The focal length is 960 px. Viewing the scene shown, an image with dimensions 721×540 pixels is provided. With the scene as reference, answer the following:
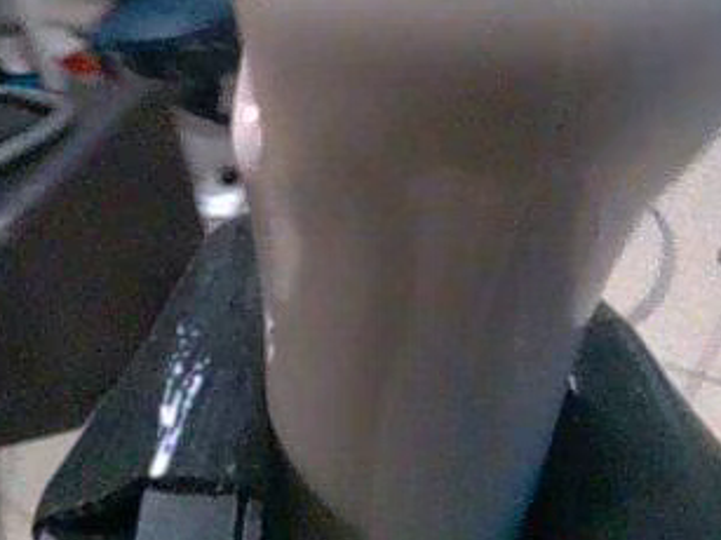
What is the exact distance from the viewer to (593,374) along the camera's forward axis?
0.068m

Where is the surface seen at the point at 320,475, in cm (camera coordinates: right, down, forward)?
(-0.3, 1.3, 6.4)

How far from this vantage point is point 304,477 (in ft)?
0.214

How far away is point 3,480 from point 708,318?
796 mm

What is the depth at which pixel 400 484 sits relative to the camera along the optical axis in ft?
0.202

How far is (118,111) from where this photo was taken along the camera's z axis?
1.102 m

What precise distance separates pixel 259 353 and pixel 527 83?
0.088 feet

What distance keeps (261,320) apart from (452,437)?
17 mm

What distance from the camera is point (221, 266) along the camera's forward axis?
70mm

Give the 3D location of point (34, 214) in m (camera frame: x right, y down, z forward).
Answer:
(-0.337, -0.056, 0.965)

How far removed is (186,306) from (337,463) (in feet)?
0.054

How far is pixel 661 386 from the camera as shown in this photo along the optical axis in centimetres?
6.9

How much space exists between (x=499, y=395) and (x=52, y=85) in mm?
1413

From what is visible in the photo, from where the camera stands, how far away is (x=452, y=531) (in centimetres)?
6.5

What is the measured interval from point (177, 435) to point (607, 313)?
3.2 cm

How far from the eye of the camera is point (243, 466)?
6.2cm

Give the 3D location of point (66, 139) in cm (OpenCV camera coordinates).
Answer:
(-33.2, -14.7, 105.4)

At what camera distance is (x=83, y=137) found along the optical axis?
1.057 metres
